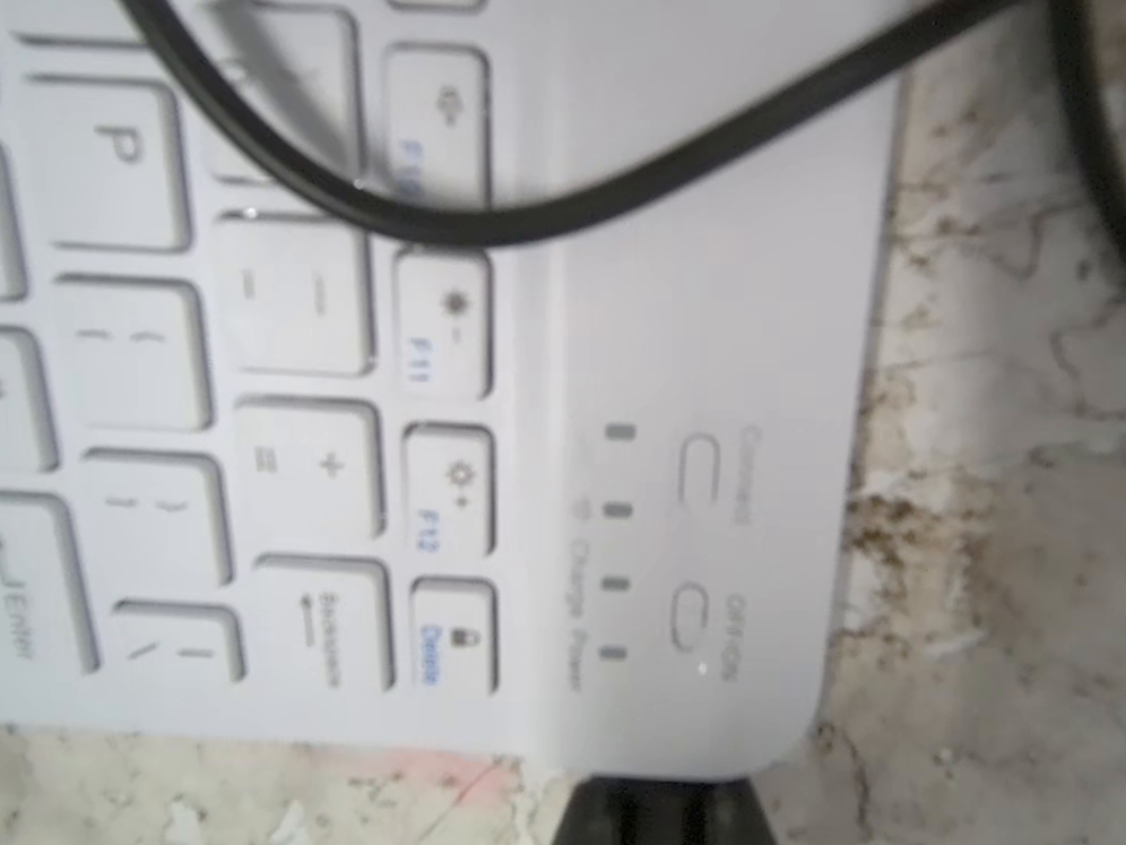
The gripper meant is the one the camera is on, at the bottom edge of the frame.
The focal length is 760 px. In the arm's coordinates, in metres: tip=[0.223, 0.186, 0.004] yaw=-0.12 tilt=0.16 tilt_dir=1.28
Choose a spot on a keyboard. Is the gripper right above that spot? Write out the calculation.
Keyboard: pixel (20, 431)
Going straight down, the gripper lands at: (645, 829)
Offset right in the picture ≈ -0.064 m
Offset up in the picture ≈ 0.050 m
Picture right, in the arm's axes = (cos(yaw), sin(yaw)) = (cos(-0.12), sin(-0.12)) = (0.993, -0.120)
Picture up, in the arm's axes = (-sin(yaw), cos(yaw)) = (0.120, 0.993)
Move = offset right × picture right + offset up × picture up = -0.064 × (0.993, -0.120) + 0.050 × (0.120, 0.993) = (-0.058, 0.057) m
Target = tip + move = (0.223, 0.186) + (-0.058, 0.057) = (0.165, 0.243) m
Length of the move = √((-0.058)² + 0.057²) = 0.081 m
Lined up (within 0.02 m)? 0.081 ≥ 0.02, so no
